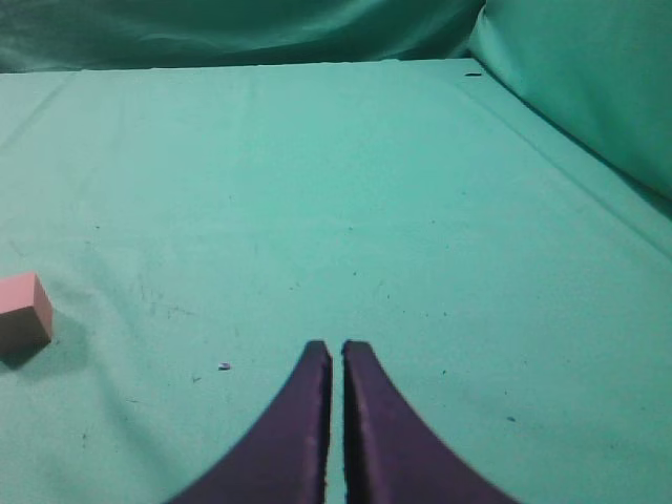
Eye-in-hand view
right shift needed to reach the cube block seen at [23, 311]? no
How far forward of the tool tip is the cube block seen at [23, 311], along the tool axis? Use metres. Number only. 0.148
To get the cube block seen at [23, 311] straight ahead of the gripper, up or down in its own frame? down
